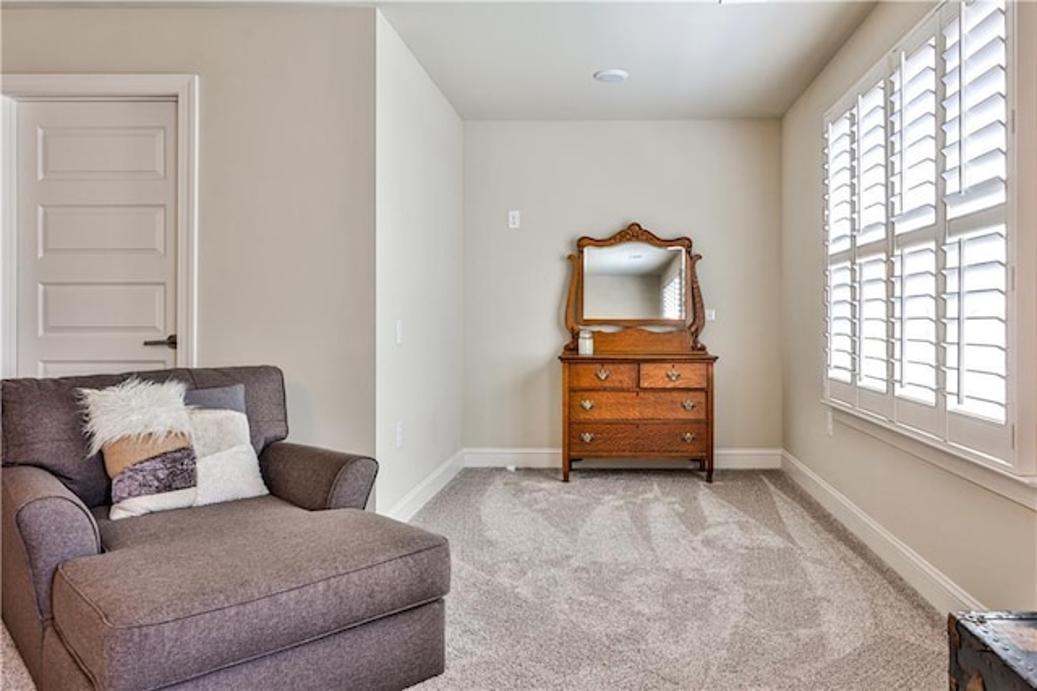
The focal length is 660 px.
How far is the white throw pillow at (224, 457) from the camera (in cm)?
217.0
